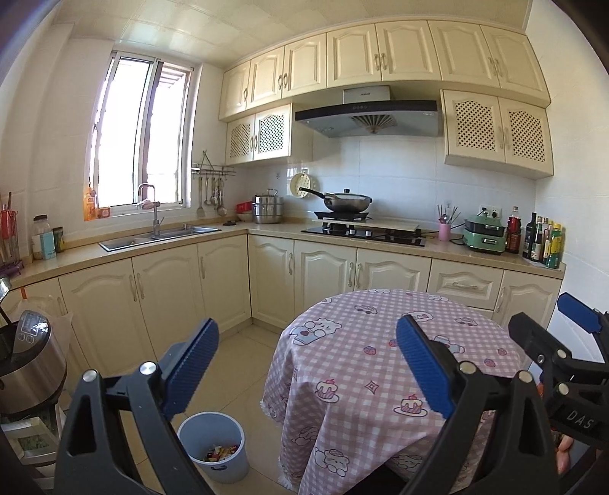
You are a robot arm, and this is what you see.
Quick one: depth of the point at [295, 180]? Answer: Its depth is about 200.4 cm.
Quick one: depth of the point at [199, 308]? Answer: Its depth is about 136.1 cm.
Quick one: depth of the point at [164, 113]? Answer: Its depth is about 149.4 cm.
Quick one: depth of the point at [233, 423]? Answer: Its depth is about 65.6 cm.
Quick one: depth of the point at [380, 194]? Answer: Its depth is about 167.6 cm.
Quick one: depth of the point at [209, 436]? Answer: Its depth is about 67.5 cm.
